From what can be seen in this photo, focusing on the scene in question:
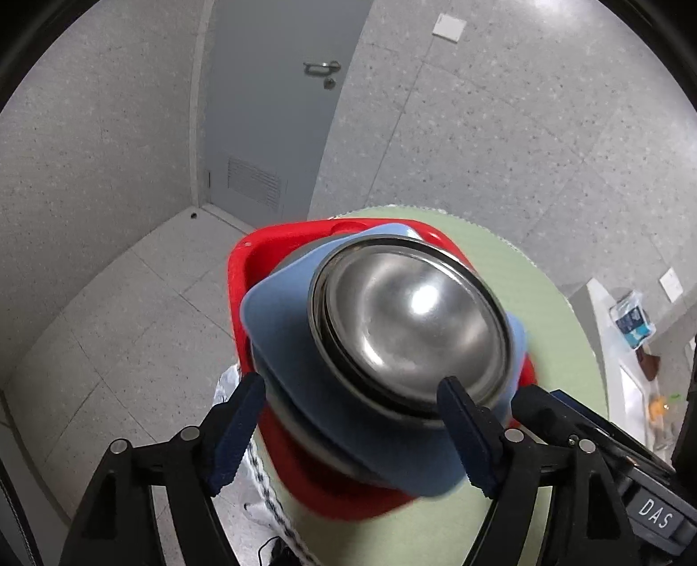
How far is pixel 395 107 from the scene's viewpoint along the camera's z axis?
0.670 meters

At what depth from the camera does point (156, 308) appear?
1103 mm

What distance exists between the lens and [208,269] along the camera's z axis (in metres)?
1.326

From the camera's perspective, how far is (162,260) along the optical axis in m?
1.281

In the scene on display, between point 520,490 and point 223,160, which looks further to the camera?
point 223,160

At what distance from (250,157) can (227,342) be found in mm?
800

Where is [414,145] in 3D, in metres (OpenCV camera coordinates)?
(0.187, -0.399, 0.724)

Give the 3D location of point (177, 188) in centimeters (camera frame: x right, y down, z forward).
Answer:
(-96.8, -55.4, 131.9)

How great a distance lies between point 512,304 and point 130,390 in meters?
1.308

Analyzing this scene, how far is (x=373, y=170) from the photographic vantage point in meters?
0.836

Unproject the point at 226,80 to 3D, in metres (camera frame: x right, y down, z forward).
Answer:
(-0.493, -0.838, 0.839)

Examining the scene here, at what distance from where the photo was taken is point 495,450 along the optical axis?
64mm

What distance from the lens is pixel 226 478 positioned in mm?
63

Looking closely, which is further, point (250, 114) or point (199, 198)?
point (199, 198)

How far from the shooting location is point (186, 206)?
4.785 feet

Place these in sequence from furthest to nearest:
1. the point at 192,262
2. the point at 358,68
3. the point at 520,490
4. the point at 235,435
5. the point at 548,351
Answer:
the point at 192,262, the point at 358,68, the point at 548,351, the point at 235,435, the point at 520,490

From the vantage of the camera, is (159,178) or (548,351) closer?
(548,351)

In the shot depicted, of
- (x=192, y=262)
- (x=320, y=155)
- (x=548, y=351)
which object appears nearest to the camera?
(x=548, y=351)

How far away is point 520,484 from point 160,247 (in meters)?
1.717

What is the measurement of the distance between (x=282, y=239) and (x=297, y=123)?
0.740 meters

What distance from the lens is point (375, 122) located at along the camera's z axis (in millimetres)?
727

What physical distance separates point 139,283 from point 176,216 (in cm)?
54.2

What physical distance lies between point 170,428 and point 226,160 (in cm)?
117.4
